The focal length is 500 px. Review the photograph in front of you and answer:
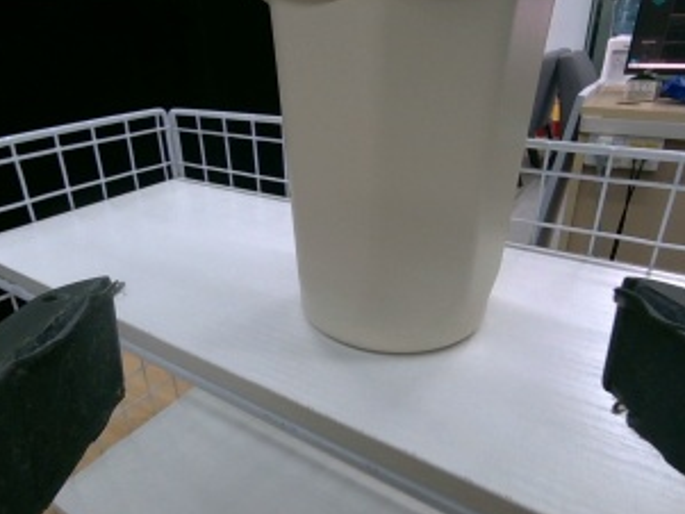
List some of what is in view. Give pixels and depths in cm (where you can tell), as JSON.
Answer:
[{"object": "basket", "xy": [67, 148]}, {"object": "shelf", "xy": [215, 285], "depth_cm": 21.0}, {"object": "cup", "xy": [397, 160], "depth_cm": 13.3}]

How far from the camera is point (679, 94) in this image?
1324 millimetres

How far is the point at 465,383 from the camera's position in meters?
0.152

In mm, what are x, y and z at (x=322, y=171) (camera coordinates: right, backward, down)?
(-6, -143, -25)

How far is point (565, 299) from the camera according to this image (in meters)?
0.198

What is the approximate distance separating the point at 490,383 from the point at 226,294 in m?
0.109

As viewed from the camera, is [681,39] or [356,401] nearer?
[356,401]

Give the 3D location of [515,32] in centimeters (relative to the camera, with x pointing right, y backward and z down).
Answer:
(4.3, -12.7, -5.7)

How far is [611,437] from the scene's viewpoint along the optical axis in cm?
13.1

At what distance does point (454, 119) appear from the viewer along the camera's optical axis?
128mm

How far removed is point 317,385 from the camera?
151 mm

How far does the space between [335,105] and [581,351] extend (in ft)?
0.371

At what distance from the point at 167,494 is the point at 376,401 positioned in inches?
10.21

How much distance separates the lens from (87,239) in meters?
0.263

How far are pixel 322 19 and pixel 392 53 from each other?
0.066ft

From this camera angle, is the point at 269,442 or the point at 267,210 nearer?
the point at 267,210

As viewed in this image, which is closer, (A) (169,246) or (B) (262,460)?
(A) (169,246)

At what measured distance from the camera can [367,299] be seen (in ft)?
0.508
